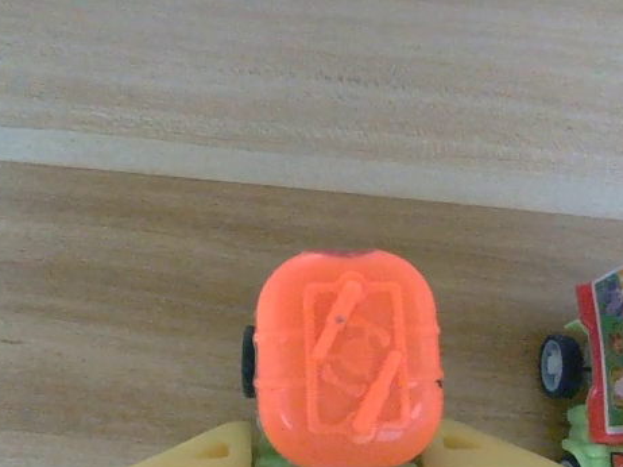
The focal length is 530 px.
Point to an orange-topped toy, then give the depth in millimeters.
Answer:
[349, 356], 64 millimetres
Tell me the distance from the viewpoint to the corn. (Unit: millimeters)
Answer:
No corn in view
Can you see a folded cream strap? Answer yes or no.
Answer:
No
